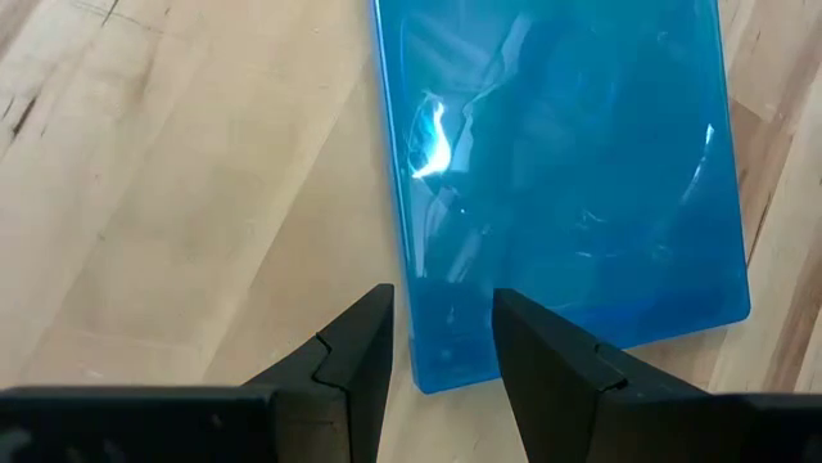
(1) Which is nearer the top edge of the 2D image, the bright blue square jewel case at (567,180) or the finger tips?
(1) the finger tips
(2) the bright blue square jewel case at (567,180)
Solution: 2
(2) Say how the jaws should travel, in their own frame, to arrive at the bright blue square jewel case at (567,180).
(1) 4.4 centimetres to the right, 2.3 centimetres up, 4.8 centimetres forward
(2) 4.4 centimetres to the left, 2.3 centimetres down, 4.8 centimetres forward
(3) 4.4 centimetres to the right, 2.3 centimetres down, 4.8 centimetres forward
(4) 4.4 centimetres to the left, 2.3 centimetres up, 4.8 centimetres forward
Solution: 1
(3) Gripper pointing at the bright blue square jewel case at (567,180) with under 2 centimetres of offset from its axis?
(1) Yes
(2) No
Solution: 2
